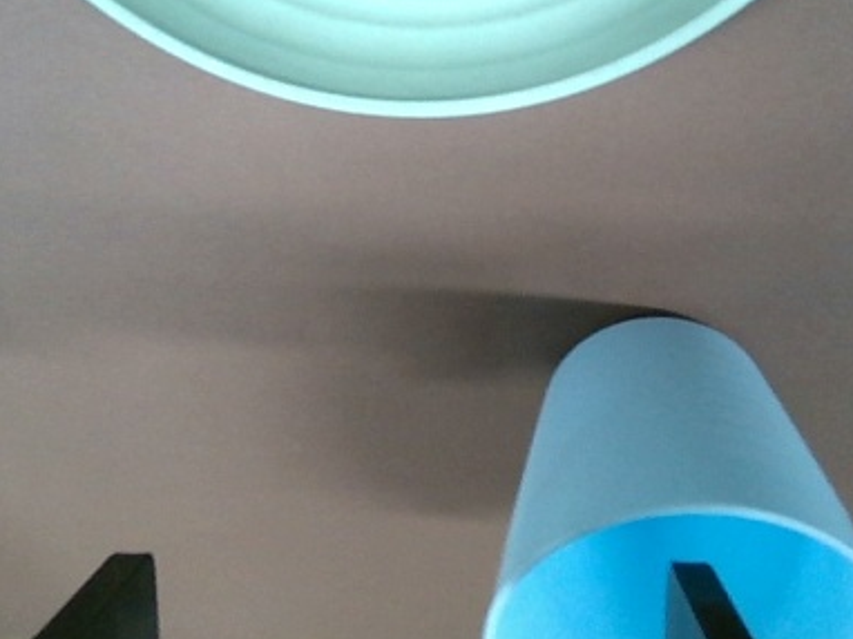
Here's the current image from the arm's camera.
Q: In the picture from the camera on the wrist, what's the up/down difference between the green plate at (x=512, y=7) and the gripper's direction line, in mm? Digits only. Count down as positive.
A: -117
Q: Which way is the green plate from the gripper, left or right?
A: right
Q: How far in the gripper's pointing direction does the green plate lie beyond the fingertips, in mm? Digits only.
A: 26
